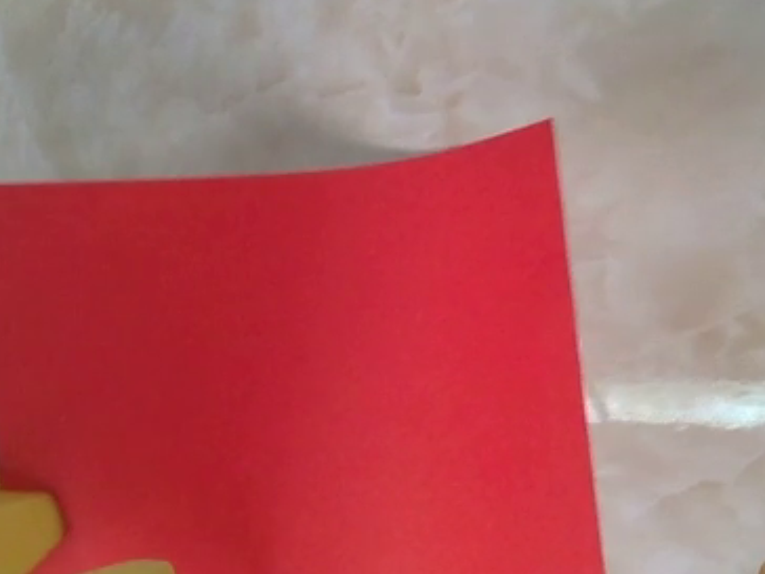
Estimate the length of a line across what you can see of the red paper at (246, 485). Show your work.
Actual span ≈ 15.1 cm
Edge pixels: (61, 506), (587, 449)
Span in the image = √((587 − 61)² + (506 − 449)²) = 529 px
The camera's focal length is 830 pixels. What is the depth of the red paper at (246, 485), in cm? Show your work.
Depth = focal length × actual span / span in the image = 830 × 15.1 / 529 = 23.7 cm
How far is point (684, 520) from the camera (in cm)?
22.0
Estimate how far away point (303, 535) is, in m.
0.260
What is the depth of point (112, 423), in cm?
23.6
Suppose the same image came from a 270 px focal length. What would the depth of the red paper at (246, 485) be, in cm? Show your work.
Depth = focal length × actual span / span in the image = 270 × 15.1 / 529 = 7.7 cm
